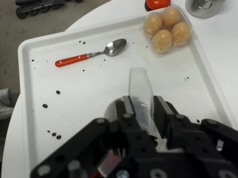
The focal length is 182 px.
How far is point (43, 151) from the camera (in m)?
0.407
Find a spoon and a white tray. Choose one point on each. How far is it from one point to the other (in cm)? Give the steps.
Spoon: at (73, 59), depth ≈ 46.3 cm
White tray: at (25, 103), depth ≈ 43.0 cm
Difference across the image ≈ 15.4 cm
Depth difference = 46.3 - 43.0 = 3.3 cm
Straight-line distance = sqrt(difference across the image^2 + depth difference^2) = sqrt(15.4^2 + 3.3^2) = 15.7 cm
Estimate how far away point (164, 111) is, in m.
0.140
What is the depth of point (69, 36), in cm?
48.0
